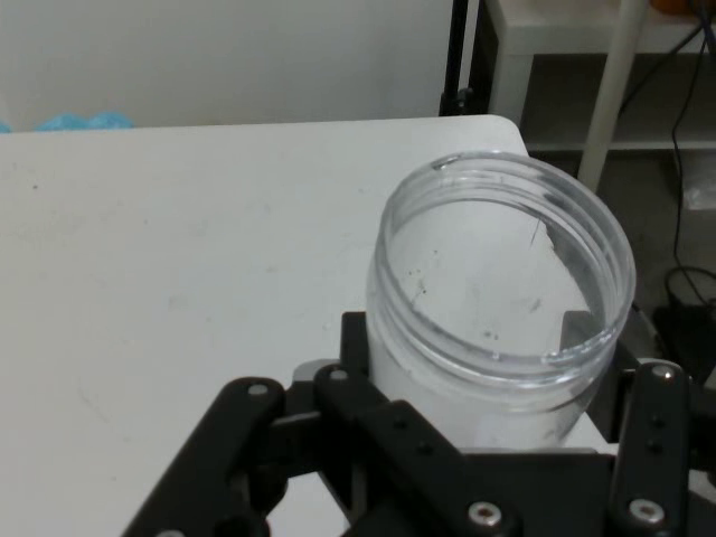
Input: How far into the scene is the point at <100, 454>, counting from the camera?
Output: I'd estimate 47.0 centimetres.
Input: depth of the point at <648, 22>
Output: 105.1 centimetres from the camera.
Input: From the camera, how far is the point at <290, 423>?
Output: 14.1 centimetres, roughly.
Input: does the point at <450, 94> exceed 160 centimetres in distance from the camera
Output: no
